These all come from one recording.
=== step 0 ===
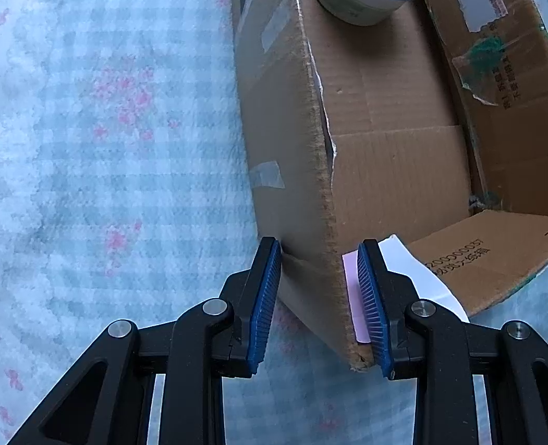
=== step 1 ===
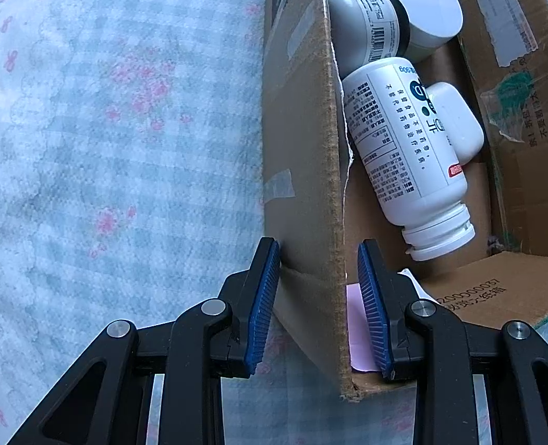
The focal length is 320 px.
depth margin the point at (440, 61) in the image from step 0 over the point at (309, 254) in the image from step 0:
8.4 cm
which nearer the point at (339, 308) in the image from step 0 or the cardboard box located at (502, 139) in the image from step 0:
The point at (339, 308) in the image from step 0
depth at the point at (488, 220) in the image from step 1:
18.3 cm
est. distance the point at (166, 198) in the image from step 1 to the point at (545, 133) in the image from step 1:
21.9 cm
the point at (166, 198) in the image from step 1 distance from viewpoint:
15.0 cm
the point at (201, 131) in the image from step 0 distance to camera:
16.4 cm
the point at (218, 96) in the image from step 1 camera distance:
16.0 cm
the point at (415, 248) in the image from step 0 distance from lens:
18.0 cm
